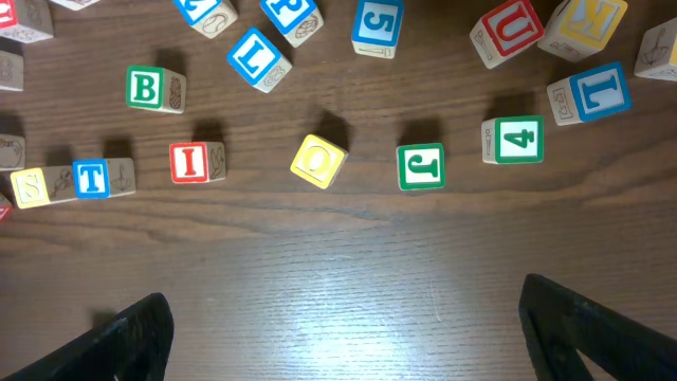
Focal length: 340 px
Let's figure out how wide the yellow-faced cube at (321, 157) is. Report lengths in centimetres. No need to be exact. I'd put it at 3 centimetres.
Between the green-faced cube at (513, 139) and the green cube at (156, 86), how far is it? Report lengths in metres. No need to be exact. About 0.25 metres apart.
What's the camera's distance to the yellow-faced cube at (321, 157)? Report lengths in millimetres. The depth is 239 millimetres.
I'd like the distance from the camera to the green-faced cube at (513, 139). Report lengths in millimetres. Close to 221 millimetres.
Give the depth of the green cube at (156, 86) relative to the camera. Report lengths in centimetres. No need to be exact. 25 centimetres from the camera.
